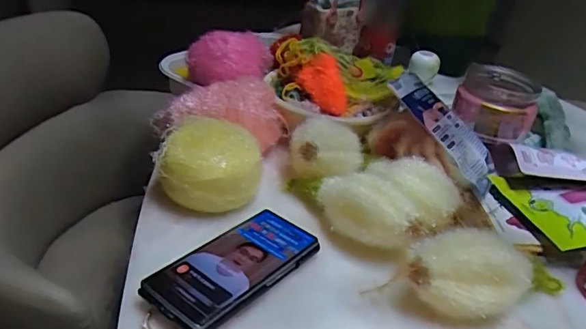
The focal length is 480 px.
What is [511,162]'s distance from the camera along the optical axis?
0.64 meters

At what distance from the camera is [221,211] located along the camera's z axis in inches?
20.31

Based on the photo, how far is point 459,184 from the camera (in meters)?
0.55

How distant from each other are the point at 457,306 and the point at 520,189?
24.2 cm

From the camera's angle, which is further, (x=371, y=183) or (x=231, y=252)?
(x=371, y=183)

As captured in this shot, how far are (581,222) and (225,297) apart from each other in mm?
395

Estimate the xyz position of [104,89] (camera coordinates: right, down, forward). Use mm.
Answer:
(-402, -159, 1018)

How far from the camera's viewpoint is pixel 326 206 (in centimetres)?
51.0

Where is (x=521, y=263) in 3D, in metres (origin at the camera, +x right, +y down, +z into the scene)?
(0.205, 0.089, 0.429)

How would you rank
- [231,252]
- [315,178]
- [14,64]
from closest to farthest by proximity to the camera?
[231,252] < [315,178] < [14,64]

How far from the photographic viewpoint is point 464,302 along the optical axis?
1.331 feet

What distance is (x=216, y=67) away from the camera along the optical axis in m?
0.71

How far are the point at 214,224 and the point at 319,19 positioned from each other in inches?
21.48

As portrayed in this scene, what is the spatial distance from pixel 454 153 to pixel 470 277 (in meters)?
0.19

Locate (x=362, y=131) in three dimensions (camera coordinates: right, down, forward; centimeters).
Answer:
(9.0, -4.3, 62.3)

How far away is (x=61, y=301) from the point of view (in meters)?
0.54

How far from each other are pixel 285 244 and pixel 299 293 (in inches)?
1.99

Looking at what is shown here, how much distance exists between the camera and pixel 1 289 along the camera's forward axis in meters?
0.54

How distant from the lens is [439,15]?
899 mm

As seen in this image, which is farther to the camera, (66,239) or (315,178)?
(66,239)

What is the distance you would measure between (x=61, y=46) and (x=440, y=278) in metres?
0.81

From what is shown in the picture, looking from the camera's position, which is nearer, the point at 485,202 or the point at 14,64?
the point at 485,202

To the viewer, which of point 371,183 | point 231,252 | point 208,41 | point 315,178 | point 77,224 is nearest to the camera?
point 231,252
